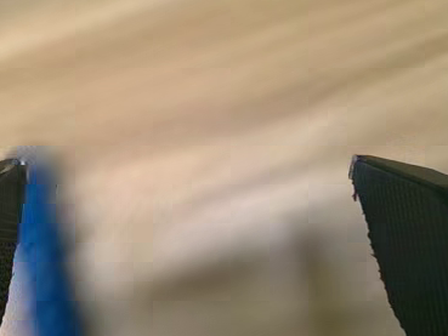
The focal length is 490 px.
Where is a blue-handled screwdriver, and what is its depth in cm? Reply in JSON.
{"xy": [50, 302], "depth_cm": 15.0}
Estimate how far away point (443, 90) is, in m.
0.15
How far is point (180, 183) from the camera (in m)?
0.16
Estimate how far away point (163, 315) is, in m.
0.14
